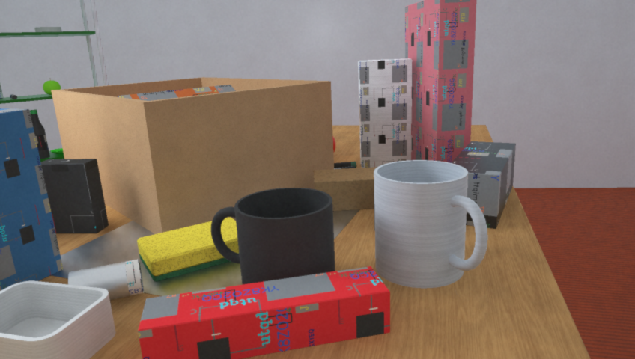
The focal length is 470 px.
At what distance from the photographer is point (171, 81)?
3.167ft

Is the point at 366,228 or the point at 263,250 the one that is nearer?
the point at 263,250

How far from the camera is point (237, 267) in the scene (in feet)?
1.65

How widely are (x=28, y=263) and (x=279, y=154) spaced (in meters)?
0.34

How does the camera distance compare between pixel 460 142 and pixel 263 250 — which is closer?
pixel 263 250

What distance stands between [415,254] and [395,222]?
35 millimetres

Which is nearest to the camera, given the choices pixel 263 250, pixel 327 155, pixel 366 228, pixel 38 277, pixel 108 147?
pixel 263 250

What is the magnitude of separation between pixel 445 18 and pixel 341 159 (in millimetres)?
350

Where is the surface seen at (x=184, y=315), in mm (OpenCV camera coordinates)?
(-97, 100, 345)

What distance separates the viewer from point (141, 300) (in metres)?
0.45

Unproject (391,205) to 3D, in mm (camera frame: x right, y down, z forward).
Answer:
(68, 24, 436)

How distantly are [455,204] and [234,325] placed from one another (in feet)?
0.71

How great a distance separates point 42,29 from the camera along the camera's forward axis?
2.19 m

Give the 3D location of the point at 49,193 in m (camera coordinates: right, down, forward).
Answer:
(-0.347, 0.018, 0.610)

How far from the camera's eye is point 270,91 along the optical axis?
0.66 meters

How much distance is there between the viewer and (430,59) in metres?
0.77

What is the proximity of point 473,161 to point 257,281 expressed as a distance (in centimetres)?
34.7

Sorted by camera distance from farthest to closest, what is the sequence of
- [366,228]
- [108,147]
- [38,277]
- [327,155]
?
[327,155] > [108,147] > [366,228] > [38,277]

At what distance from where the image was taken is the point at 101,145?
27.16 inches

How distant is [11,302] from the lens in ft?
1.32

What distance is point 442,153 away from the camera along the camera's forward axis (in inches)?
30.28

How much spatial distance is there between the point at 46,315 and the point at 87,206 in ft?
0.72
